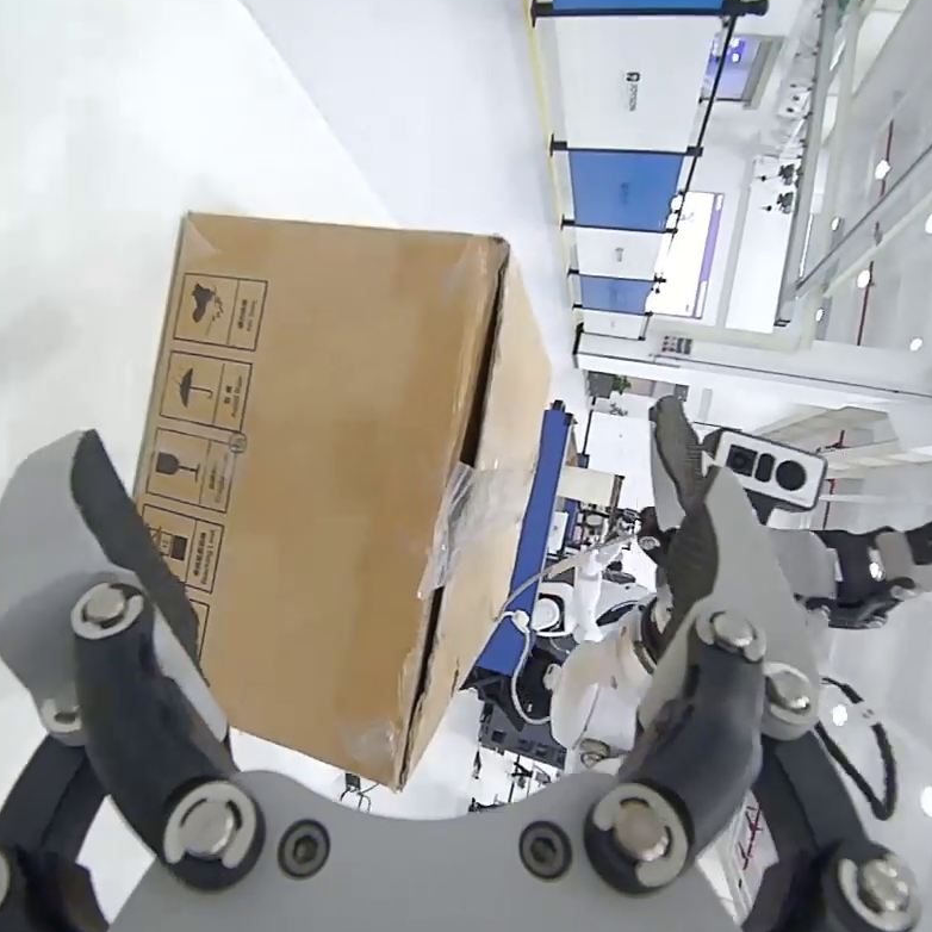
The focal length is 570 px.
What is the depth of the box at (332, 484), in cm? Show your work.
True size ≈ 23.9 cm
Edge pixels: (285, 745), (379, 229)
Size in the image = sqrt((379 - 285)^2 + (745 - 229)^2) = 524 px
Depth = focal length * true size / size in the image = 570 * 23.9 / 524 = 26.0 cm
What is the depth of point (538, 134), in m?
3.904
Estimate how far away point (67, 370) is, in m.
0.231
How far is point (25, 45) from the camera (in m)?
0.186
